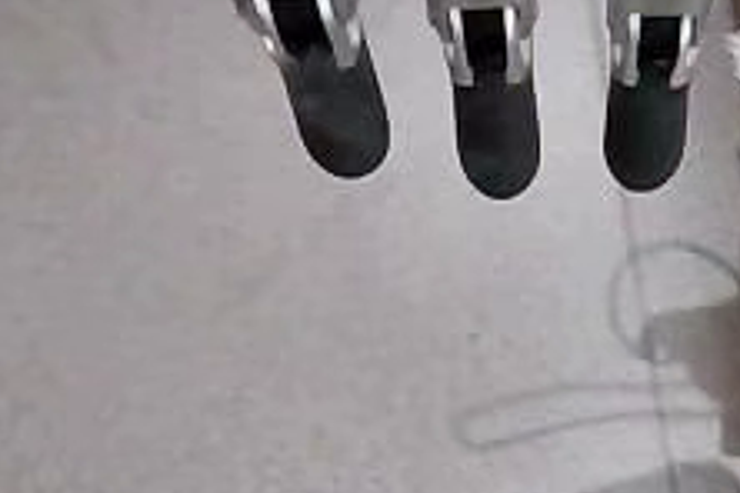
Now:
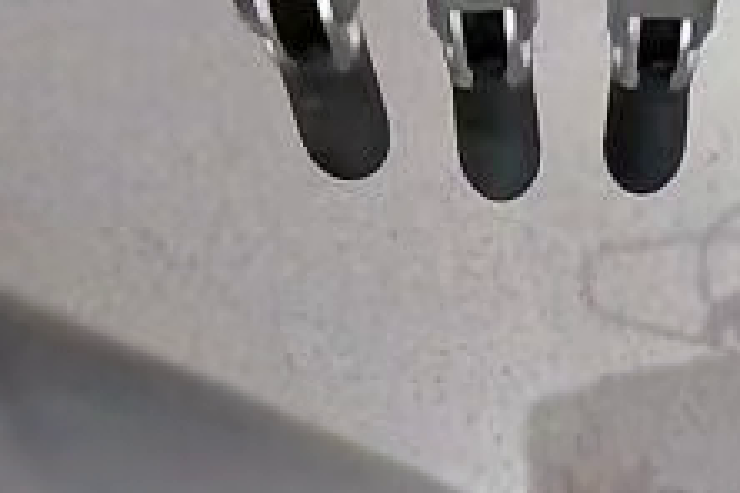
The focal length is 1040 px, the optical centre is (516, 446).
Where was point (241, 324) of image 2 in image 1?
out of view
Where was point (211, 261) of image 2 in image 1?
out of view
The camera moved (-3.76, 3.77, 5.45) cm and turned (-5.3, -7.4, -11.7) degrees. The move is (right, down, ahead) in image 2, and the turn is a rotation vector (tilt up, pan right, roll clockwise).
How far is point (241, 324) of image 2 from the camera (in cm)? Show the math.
In image 1: out of view, so can't triangulate
Depth by eye ≈ 58.1 cm
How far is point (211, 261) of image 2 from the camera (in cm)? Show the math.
In image 1: out of view, so can't triangulate
Depth by eye ≈ 58.8 cm
